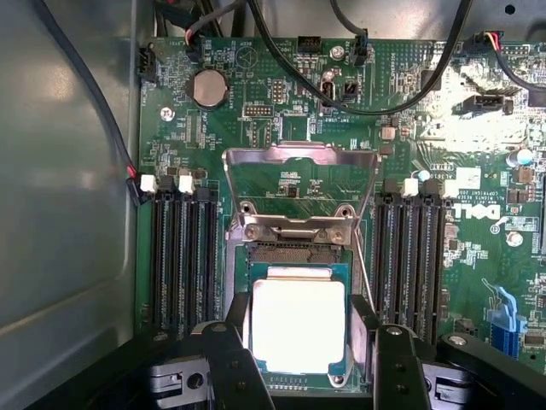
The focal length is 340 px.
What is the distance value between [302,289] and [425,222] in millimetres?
85

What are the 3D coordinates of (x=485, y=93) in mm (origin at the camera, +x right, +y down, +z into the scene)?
(116, -63, 182)

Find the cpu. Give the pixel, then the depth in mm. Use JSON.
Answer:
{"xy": [296, 325], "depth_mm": 139}

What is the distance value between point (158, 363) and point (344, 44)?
0.583ft

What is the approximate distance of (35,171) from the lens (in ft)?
0.388

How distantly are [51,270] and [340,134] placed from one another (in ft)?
0.496

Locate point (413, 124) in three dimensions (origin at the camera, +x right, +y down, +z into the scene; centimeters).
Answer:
(7.8, -4.7, 18.4)

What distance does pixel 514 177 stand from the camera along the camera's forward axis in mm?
182

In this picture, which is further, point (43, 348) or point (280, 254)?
point (280, 254)

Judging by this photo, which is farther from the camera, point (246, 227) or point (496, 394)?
point (246, 227)

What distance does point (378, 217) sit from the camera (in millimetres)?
183

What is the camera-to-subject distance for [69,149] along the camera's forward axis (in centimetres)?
13.6

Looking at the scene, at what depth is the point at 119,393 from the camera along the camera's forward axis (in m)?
0.080

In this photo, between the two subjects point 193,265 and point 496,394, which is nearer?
point 496,394

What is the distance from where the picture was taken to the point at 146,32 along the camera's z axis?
191 mm

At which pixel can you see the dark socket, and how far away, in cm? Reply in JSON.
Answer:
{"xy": [294, 252], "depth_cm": 18.3}

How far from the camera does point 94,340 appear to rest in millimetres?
161

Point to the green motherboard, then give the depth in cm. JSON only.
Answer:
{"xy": [426, 102], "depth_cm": 18.3}

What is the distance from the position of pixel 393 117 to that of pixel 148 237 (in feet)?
0.501

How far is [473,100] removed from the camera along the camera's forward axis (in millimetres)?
171
